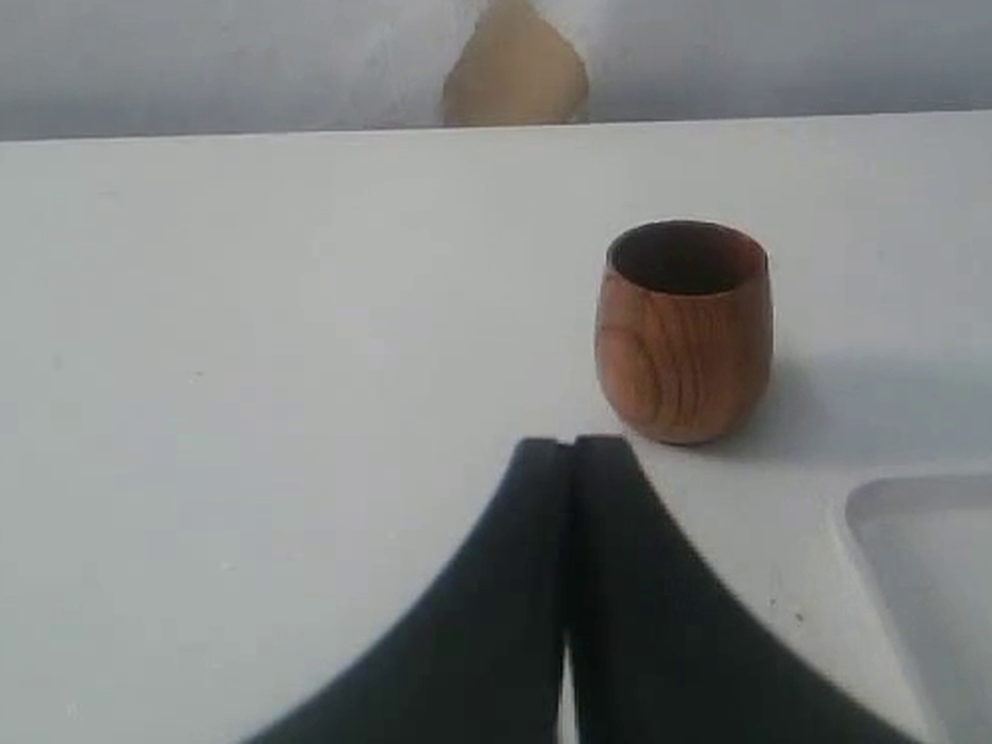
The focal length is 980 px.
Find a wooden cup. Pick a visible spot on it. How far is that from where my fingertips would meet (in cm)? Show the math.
Where the fingertips would meet: pixel (569, 491), depth: about 12.0 cm
Wooden cup: pixel (684, 331), depth: about 37.0 cm
Forward = object depth - fingertip depth = 37.0 - 12.0 = 25.0 cm
Right of the fingertips: about 4.7 cm
Down from the fingertips: about 0.6 cm
Total distance = sqrt(forward^2 + right^2 + down^2) = sqrt(25.0^2 + 4.7^2 + 0.6^2) = 25.4 cm
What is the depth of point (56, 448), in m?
0.420
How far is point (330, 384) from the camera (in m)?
0.456
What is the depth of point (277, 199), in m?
0.634
